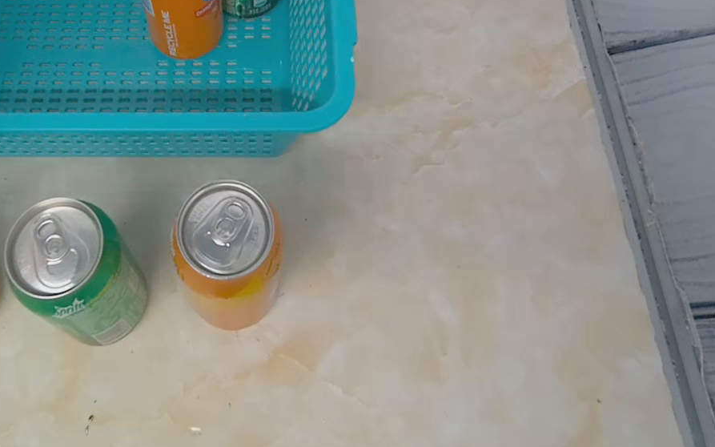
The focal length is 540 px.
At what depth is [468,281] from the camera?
420 millimetres

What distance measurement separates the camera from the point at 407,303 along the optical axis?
0.41m

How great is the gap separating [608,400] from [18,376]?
15.57 inches

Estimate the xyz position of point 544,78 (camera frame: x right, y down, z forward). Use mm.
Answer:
(150, -116, 490)

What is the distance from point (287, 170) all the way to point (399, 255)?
4.02 inches

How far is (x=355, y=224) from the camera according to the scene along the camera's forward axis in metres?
0.42

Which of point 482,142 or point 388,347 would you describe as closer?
point 388,347

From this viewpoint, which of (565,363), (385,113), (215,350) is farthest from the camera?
(385,113)

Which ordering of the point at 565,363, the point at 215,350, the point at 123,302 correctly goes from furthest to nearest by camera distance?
the point at 565,363 > the point at 215,350 > the point at 123,302

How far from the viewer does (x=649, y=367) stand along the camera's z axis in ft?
1.39

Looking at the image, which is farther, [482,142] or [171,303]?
[482,142]

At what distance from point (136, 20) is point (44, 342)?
0.871 ft

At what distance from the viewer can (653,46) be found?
508 mm

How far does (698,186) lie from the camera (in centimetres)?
47.6

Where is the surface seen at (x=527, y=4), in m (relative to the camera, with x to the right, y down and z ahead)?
(0.146, -0.185, 0.516)

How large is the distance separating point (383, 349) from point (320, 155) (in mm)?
142

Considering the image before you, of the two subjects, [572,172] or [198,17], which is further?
[572,172]

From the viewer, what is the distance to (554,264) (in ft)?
1.43

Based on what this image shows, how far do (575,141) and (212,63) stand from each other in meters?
0.30

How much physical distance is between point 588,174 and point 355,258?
19.5 cm

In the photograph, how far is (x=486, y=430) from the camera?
38.9 cm

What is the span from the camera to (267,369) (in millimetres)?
372

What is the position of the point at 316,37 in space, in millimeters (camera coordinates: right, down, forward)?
(-30, -123, 375)
